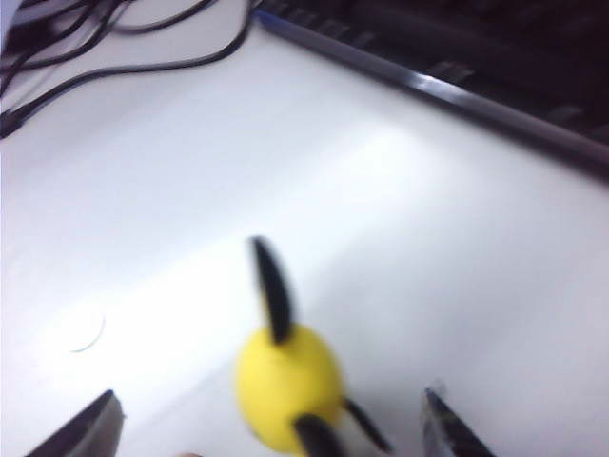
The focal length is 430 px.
Query: I need to line up with the doll near [286, 382]. How far sideways (inches)?
Result: right by 0.1 inches
Query: How far does the arm still need to advance before the fingertips are even with the doll near [286, 382] (inches)?
Result: 0.5 inches
